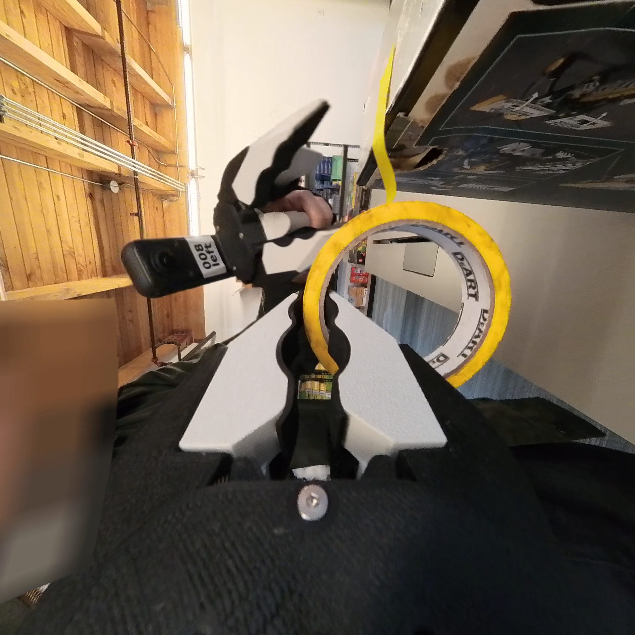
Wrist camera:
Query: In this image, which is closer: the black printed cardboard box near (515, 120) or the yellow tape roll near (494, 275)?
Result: the black printed cardboard box
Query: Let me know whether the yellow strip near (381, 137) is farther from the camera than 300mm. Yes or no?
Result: no
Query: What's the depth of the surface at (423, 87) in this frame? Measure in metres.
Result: 0.089m
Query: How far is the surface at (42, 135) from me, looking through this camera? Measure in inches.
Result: 82.0in
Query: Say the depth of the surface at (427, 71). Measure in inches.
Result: 3.2in
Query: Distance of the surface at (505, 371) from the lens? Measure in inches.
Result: 55.0in
